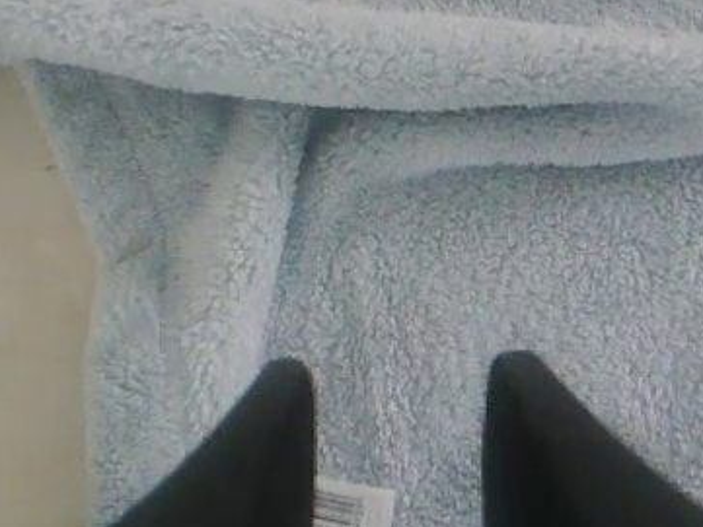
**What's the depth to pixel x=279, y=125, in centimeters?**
around 26.1 cm

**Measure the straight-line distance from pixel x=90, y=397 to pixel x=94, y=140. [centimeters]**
around 6.9 cm

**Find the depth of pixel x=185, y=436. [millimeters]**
around 244 mm

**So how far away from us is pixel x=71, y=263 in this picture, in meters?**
around 0.260 m

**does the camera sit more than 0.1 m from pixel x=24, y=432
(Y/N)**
Y

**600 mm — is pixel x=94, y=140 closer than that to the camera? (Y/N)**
Y

